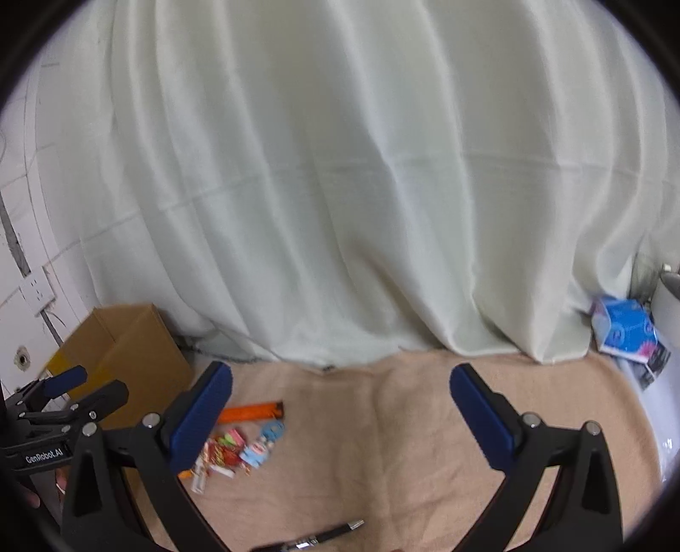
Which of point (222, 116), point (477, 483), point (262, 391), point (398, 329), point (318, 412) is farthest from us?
point (398, 329)

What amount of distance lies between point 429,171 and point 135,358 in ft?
1.461

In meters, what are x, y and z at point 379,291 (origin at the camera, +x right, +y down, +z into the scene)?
(0.052, 0.003, 0.355)

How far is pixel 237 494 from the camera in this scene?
22.1 centimetres

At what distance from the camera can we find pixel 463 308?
1.040 feet

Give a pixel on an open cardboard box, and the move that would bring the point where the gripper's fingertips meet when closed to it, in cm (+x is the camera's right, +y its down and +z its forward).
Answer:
(127, 339), offset (-30.5, 3.6, 14.2)

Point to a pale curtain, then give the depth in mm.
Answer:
[340, 191], 247 mm

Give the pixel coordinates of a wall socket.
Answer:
[38, 291]

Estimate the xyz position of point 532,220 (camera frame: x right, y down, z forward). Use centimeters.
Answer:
(21.1, -7.6, 22.3)

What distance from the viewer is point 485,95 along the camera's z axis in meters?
0.181

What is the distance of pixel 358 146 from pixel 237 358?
406 millimetres

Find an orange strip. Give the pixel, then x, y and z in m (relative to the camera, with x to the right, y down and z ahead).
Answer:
[251, 412], at (-0.123, 0.169, 0.312)

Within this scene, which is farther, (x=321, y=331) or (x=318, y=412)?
(x=321, y=331)

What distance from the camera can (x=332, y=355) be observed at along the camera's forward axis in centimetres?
41.5

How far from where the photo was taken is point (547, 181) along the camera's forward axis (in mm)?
190

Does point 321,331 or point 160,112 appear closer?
point 160,112

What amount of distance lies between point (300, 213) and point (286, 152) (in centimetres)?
8.2

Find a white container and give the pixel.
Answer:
(667, 306)

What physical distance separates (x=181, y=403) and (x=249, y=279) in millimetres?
299

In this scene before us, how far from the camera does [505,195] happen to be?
0.233 metres

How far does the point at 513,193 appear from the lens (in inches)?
8.87

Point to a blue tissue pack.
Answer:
(625, 335)

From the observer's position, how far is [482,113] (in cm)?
19.5
